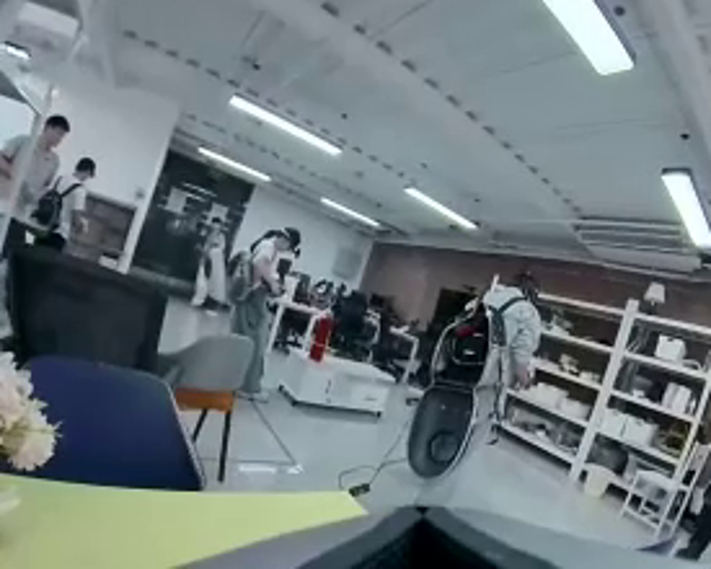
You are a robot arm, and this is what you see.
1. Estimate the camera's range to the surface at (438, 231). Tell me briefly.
About 5.34 metres.
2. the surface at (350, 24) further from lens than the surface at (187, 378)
yep
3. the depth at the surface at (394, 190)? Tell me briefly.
It's about 5.19 metres away.
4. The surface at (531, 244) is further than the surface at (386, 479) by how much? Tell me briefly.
About 2.71 metres further away.
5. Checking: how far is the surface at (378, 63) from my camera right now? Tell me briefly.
About 2.79 metres.
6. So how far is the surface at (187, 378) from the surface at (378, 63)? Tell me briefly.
About 2.55 metres, straight-line.
